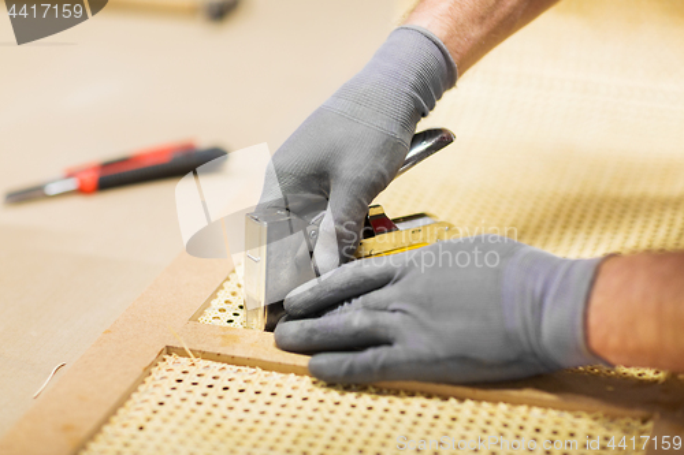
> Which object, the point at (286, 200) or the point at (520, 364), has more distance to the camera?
The point at (286, 200)
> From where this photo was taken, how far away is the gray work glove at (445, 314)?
19.5 inches
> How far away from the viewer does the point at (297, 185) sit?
23.9 inches
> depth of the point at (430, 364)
19.4 inches
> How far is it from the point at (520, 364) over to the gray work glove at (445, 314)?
2.4 inches
